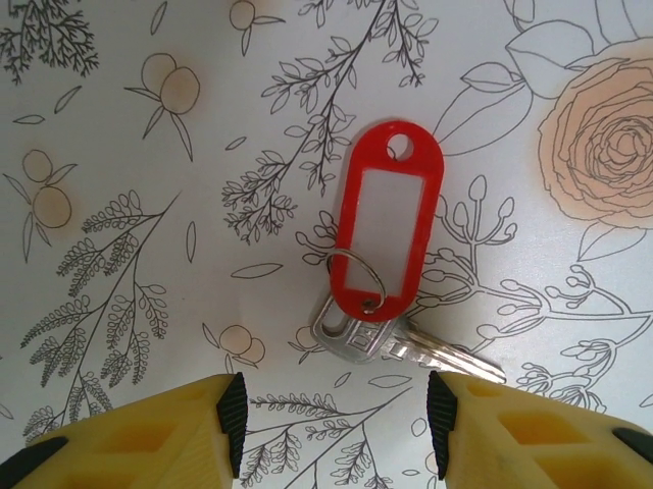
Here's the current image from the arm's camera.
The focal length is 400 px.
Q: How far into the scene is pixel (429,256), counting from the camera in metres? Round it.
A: The depth of pixel (429,256) is 0.10 m.
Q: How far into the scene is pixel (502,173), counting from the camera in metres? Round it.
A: The depth of pixel (502,173) is 0.09 m.
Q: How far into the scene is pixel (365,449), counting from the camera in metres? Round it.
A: The depth of pixel (365,449) is 0.12 m.
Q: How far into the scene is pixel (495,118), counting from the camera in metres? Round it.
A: The depth of pixel (495,118) is 0.09 m.
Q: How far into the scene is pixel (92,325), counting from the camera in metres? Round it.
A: The depth of pixel (92,325) is 0.11 m.
